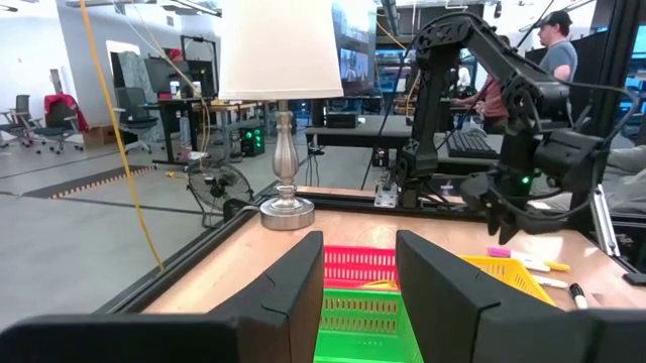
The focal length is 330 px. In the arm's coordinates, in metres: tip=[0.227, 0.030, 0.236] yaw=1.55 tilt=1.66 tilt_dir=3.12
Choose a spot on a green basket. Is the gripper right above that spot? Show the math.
Green basket: at (366, 334)
Going straight down, the gripper lands: below the picture
Gap right in the picture ≈ 0.040 m
Gap up in the picture ≈ 0.248 m
Picture right, in the arm's axes = (cos(yaw), sin(yaw)) = (cos(1.55), sin(1.55)) = (0.021, 1.000)
Picture up, in the arm's axes = (-sin(yaw), cos(yaw)) = (-1.000, 0.021)
Move = gap right · picture right + gap up · picture up = 0.040 · (0.021, 1.000) + 0.248 · (-1.000, 0.021) = (-0.247, 0.045) m
Target = tip + move = (0.227, 0.030) + (-0.247, 0.045) = (-0.020, 0.075) m
Distance to move = √((-0.247)² + 0.045²) = 0.251 m
Lined up (within 0.02 m)? 0.251 ≥ 0.02, so no
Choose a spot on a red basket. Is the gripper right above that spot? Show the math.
Red basket: at (357, 265)
Going straight down, the gripper lands: below the picture
Gap right in the picture ≈ 0.040 m
Gap up in the picture ≈ 0.383 m
Picture right, in the arm's axes = (cos(yaw), sin(yaw)) = (cos(1.55), sin(1.55)) = (0.021, 1.000)
Picture up, in the arm's axes = (-sin(yaw), cos(yaw)) = (-1.000, 0.021)
Move = gap right · picture right + gap up · picture up = 0.040 · (0.021, 1.000) + 0.383 · (-1.000, 0.021) = (-0.382, 0.048) m
Target = tip + move = (0.227, 0.030) + (-0.382, 0.048) = (-0.155, 0.078) m
Distance to move = √((-0.382)² + 0.048²) = 0.385 m
Lined up (within 0.02 m)? 0.385 ≥ 0.02, so no
